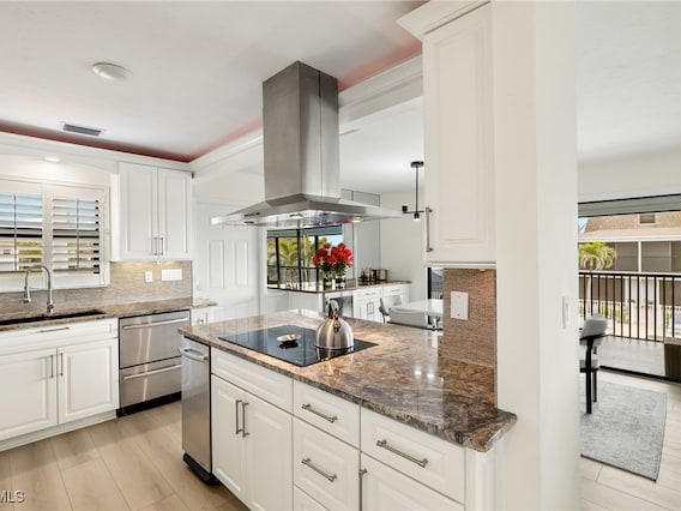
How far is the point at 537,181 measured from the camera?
4.24 ft

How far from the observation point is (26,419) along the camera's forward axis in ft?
9.31

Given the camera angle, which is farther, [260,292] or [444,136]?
[260,292]

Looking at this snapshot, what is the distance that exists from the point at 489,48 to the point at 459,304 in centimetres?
114

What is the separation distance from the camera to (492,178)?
1.44 m

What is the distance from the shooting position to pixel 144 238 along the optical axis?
380 cm

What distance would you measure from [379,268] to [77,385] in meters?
5.12

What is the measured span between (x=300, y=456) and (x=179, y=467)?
1388 millimetres

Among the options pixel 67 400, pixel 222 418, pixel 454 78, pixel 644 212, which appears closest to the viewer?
pixel 454 78

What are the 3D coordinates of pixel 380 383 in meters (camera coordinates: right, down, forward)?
(0.17, 0.53, 1.59)

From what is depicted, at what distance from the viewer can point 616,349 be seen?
573 centimetres

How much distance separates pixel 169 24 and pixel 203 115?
1.22 meters

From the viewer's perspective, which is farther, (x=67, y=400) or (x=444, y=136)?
(x=67, y=400)

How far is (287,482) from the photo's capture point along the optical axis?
1776 mm

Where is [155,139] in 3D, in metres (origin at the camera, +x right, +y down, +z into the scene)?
(-1.80, -1.12, 3.59)

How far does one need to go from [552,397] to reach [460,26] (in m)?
1.45

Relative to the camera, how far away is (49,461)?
2643 millimetres

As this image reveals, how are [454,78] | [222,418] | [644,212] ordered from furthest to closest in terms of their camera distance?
1. [644,212]
2. [222,418]
3. [454,78]

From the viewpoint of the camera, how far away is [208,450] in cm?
234

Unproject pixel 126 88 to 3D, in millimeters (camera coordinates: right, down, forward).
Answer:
(-1438, -1122, 2481)

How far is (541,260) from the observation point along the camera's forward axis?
131cm

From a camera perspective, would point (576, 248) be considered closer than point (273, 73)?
Yes

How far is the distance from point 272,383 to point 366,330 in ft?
3.03
